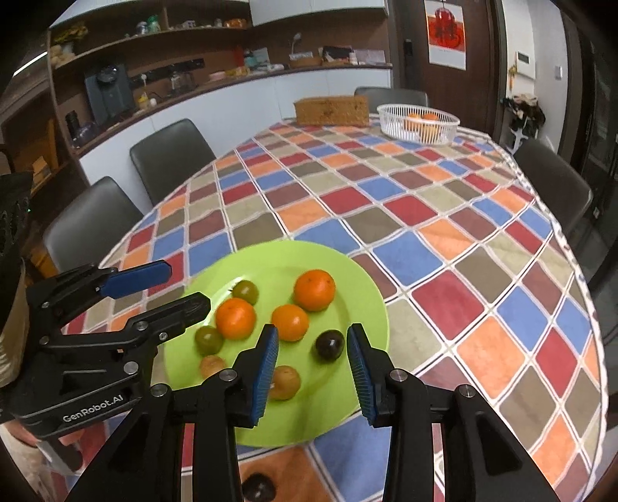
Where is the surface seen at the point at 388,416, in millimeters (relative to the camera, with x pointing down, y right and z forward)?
(50, 25, 65)

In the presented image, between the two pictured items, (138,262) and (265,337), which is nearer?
(265,337)

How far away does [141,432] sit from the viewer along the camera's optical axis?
4.7 cm

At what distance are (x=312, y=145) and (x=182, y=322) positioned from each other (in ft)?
1.935

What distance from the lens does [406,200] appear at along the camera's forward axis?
35.3 centimetres

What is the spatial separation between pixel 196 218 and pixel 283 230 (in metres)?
0.189

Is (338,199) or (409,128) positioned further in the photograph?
(409,128)

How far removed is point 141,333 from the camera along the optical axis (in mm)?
87

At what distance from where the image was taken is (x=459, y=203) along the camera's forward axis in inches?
13.37

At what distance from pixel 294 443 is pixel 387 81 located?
1902mm

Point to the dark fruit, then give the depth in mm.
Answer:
[329, 345], 183 mm

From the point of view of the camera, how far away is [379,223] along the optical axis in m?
0.322

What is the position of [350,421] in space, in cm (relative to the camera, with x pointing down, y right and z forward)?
(12.4, 3.1, 16.0)

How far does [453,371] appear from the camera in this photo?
0.564 ft

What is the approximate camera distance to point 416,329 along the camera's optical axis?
20.8cm

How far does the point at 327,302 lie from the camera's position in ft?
0.707

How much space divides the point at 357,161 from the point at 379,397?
49.1 cm

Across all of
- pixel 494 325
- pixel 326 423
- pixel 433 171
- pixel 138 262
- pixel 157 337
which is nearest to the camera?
pixel 157 337
